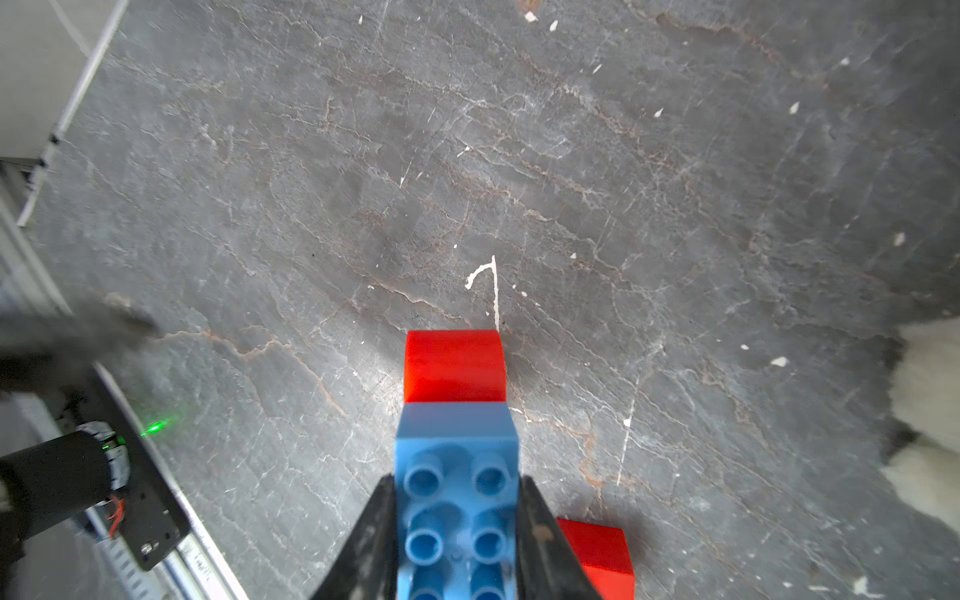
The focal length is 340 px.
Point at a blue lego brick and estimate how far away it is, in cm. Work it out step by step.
Location: (458, 442)
Opposite edges: (397, 501), (516, 501)
Apparent size = 516 − 397 = 119 px
Real size ≈ 2.9 cm
Depth = focal length × real size / apparent size = 340 × 2.9 / 119 = 8.3 cm
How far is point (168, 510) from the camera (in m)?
0.289
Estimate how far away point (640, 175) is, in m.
0.176
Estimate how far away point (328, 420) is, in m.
0.244
